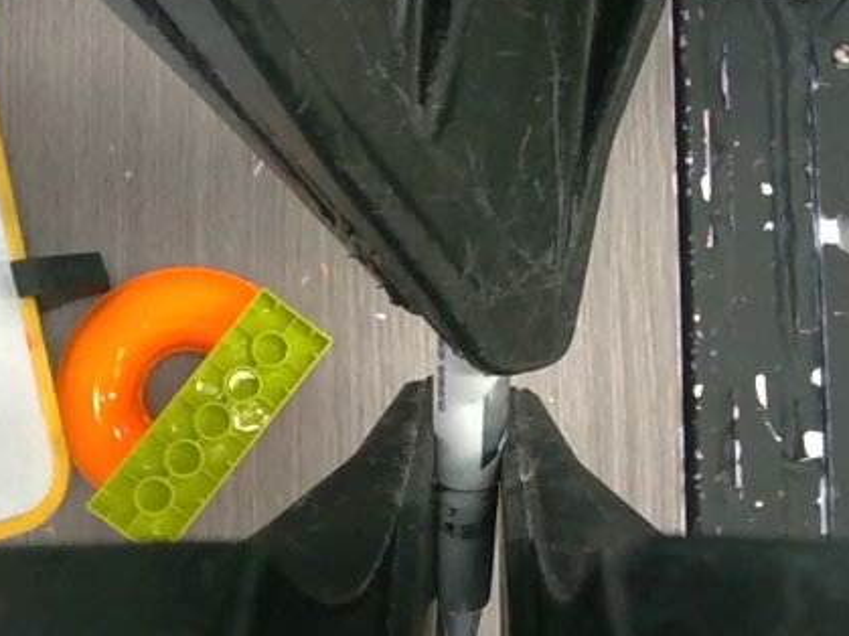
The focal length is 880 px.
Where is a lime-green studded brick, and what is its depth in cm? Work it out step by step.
Position in the image: (197, 442)
Edge pixels: (175, 395), (246, 452)
Apparent size = √((246 - 175)² + (452 - 395)²) = 91 px
Physical size ≈ 3.2 cm
Depth = focal length × physical size / apparent size = 880 × 3.2 / 91 = 30.9 cm
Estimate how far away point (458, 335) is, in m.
0.097
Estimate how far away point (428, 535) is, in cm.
12.1
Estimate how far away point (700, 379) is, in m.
0.376
